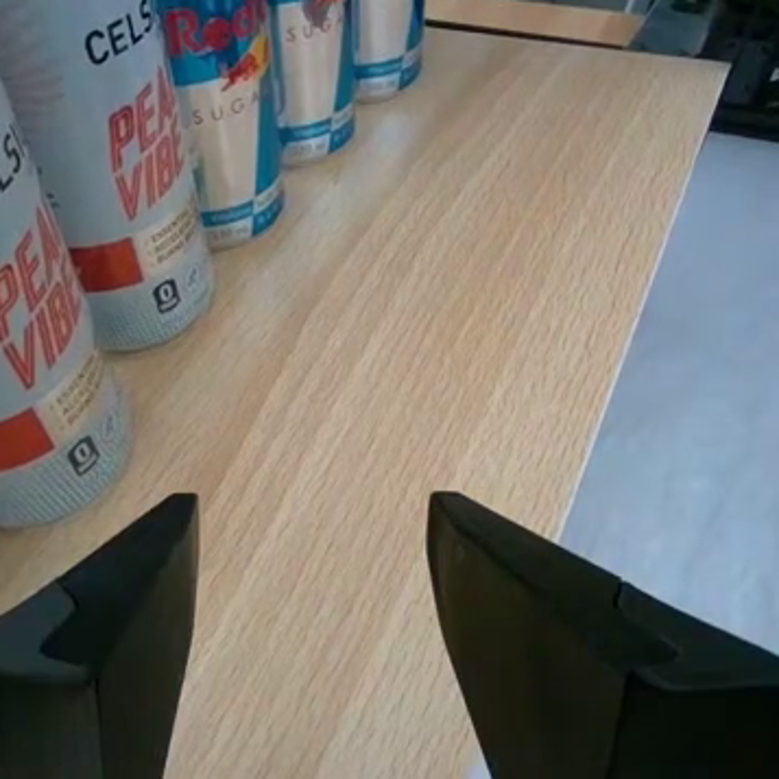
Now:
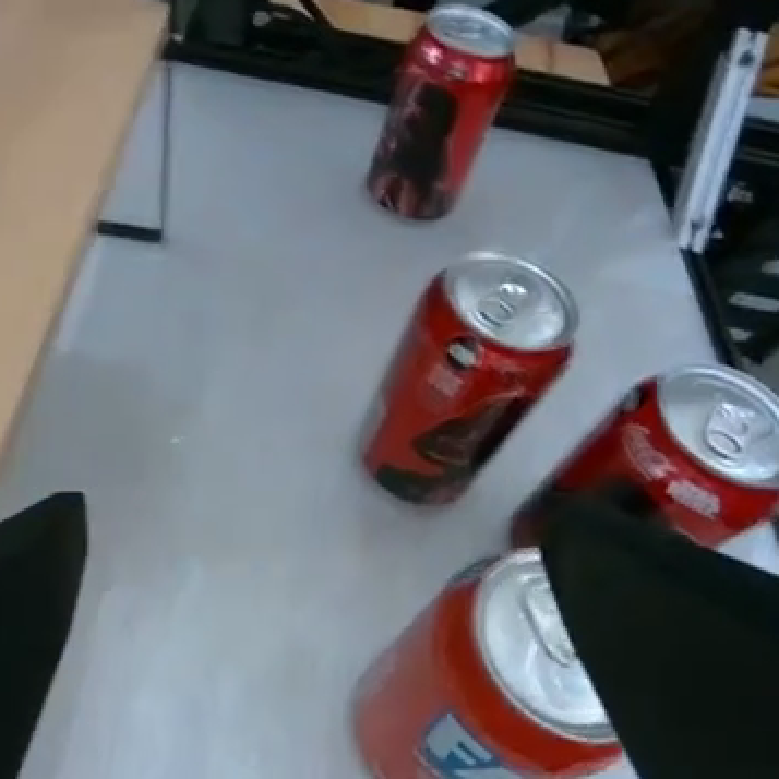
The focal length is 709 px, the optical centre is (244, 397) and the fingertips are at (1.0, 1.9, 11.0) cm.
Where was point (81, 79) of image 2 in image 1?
[632, 144]
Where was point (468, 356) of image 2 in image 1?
out of view
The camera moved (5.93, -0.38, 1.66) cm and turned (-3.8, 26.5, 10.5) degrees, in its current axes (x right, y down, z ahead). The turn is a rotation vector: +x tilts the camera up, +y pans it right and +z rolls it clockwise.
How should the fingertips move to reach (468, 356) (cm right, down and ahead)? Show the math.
Match in image 1: out of view, so can't triangulate
Estimated depth ≈ 26.8 cm
Right of the camera = (x - centre x) * depth / focal length = (468 - 244) * 26.8 / 709 = 8.5 cm
Down from the camera = (y - centre y) * depth / focal length = (356 - 397) * 26.8 / 709 = -1.5 cm
From the fingertips = (right, down, depth) - fingertips = (8.5, -1.5, 26.8) - (1.0, 1.9, 11.0) = (7.5, -3.4, 15.8) cm
Between the fingers? no
